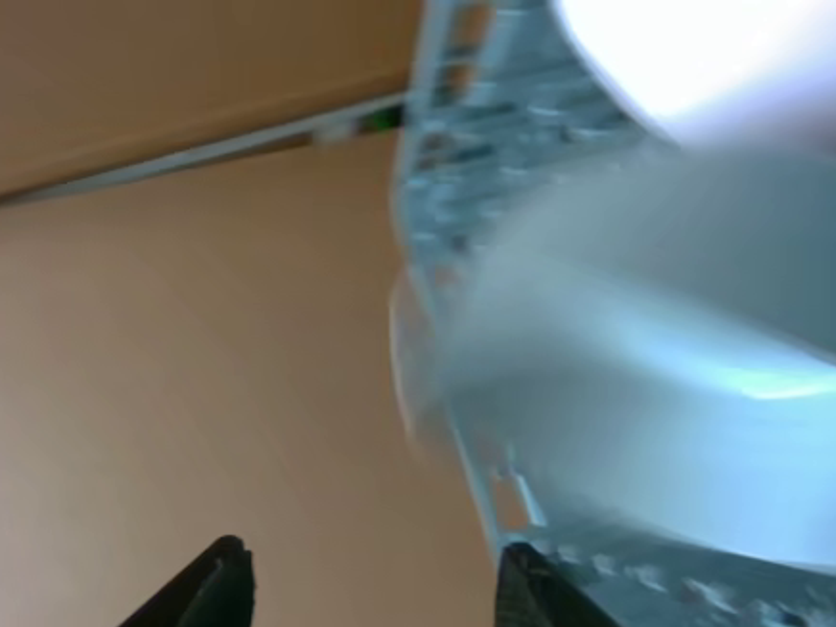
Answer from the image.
Estimate the left/right move needed to align the gripper with the dish rack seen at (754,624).
Options: 7 inches to the left | 7 inches to the right
7 inches to the right

How far away does the dish rack sit from the point where this was shot?
Options: 19 inches | 12 inches
12 inches

Given the wrist camera frame, should the end effector be moved up or down to point directly at the dish rack?
Options: up | down
down

